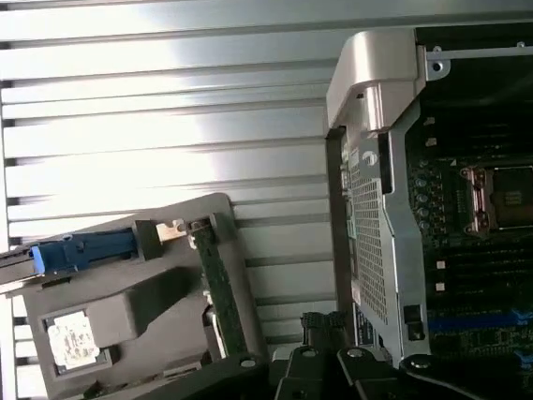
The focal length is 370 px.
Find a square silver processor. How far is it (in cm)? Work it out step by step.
Location: (73, 347)
Edge pixels: (66, 314), (79, 366)
Span in pixels = √((79 − 66)² + (366 − 314)²) = 54 px
Real span ≈ 5.0 cm
Depth = focal length × real span / span in pixels = 370 × 5.0 / 54 = 34.3 cm
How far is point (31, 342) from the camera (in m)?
0.363
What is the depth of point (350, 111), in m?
0.272
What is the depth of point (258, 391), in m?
0.099
